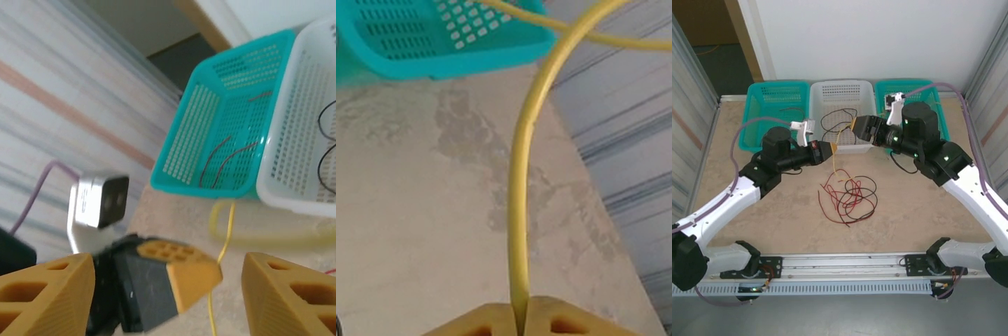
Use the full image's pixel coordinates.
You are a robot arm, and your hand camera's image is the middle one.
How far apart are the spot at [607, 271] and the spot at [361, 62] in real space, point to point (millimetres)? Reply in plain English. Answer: The straight-line distance between the spot at [607, 271] and the spot at [361, 62] is 427 millimetres.
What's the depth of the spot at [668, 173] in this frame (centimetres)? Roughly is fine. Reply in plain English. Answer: The camera is separated from the spot at [668, 173] by 73 centimetres.
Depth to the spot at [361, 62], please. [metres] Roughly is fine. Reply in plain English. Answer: The spot at [361, 62] has a depth from the camera of 0.33 metres.
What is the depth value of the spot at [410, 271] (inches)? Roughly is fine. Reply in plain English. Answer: In camera coordinates, the spot at [410, 271] has a depth of 17 inches.
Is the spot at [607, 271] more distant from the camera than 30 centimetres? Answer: Yes
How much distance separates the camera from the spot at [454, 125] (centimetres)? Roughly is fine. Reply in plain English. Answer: The distance between the lens and the spot at [454, 125] is 54 centimetres.
